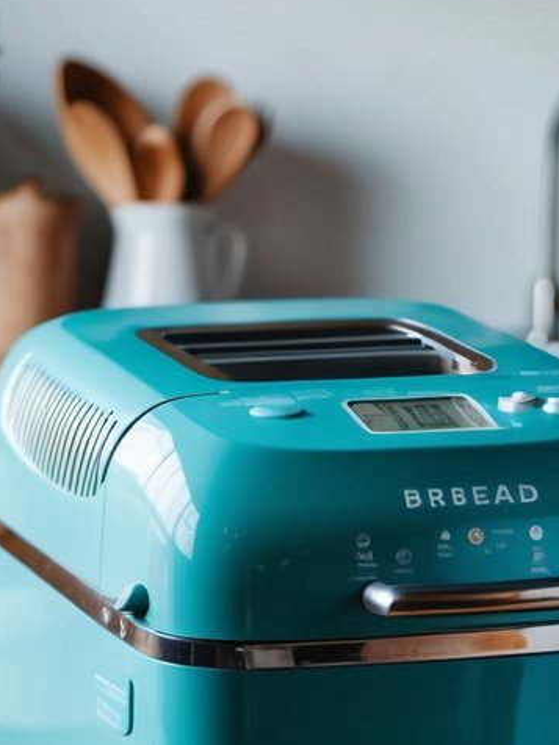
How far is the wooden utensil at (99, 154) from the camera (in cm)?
295.9
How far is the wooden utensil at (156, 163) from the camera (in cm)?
292.8
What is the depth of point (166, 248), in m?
2.867
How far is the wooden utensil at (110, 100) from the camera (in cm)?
303.9
